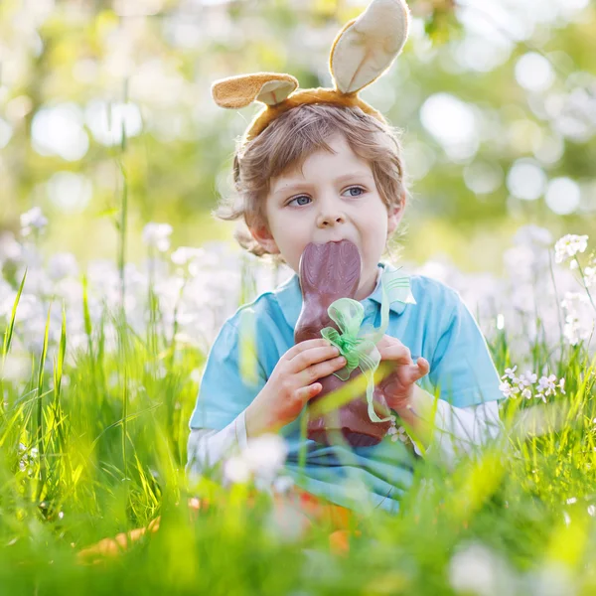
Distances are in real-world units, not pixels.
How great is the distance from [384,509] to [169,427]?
3.15 ft

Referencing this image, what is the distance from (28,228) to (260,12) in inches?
227

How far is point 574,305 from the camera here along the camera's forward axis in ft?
8.98

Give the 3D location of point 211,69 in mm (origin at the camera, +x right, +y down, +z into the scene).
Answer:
(-1238, -3261, 11008)

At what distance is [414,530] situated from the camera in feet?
4.34

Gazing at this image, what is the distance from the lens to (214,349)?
96.9 inches

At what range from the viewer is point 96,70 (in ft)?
31.9

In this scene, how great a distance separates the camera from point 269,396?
2.05m

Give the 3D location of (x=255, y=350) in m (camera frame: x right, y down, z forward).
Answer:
(-0.13, 0.16, 2.40)

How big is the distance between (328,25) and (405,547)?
489 centimetres

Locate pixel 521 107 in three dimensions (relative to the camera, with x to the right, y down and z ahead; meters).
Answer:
(5.65, -4.82, 19.59)

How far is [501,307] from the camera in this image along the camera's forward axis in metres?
3.59

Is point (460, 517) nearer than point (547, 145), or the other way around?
point (460, 517)

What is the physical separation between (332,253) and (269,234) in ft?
1.59

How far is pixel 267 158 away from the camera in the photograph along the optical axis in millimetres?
2428

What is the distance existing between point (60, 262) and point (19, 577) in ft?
9.11

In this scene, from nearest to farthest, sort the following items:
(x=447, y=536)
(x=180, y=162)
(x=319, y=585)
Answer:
(x=319, y=585) < (x=447, y=536) < (x=180, y=162)

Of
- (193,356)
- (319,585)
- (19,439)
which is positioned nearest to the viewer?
(319,585)

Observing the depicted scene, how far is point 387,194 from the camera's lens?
253 centimetres

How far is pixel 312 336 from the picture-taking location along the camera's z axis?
6.76ft

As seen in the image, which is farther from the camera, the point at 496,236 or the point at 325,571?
the point at 496,236

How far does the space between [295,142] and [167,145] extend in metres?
17.0
